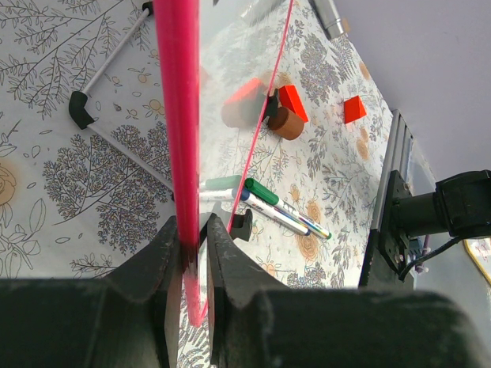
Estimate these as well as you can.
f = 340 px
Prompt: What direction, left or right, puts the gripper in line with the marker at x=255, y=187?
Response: right

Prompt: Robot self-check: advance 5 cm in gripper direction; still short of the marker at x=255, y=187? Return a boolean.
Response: true

